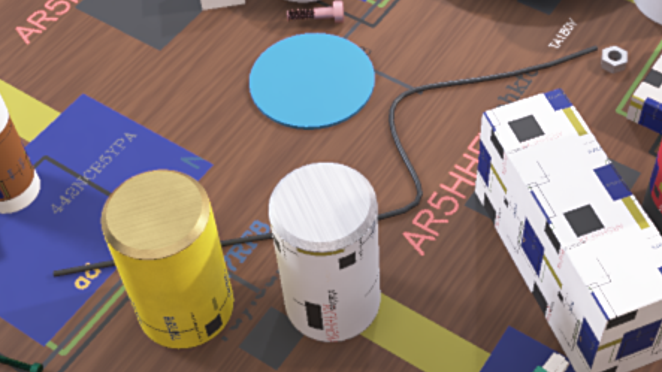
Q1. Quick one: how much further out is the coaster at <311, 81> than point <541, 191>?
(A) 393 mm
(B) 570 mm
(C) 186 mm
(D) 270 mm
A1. C

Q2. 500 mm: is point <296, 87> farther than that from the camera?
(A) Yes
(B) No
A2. A

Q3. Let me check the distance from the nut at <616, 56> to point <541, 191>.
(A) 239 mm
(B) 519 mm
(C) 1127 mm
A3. A

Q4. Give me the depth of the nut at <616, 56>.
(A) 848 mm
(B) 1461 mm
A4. A

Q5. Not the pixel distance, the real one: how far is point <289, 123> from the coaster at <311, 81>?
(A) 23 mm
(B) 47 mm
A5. B

